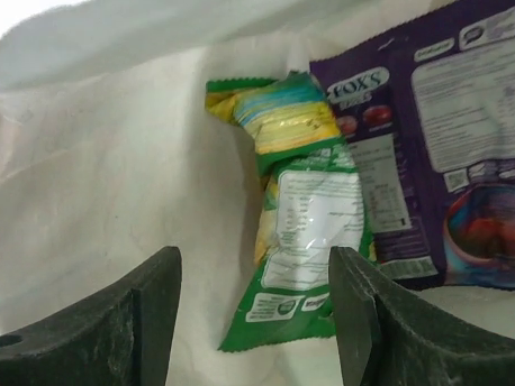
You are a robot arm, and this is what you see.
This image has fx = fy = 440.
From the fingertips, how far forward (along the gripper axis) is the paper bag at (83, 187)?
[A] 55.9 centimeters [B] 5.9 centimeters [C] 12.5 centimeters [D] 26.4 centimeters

B

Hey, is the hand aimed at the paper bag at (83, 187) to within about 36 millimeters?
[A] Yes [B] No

B

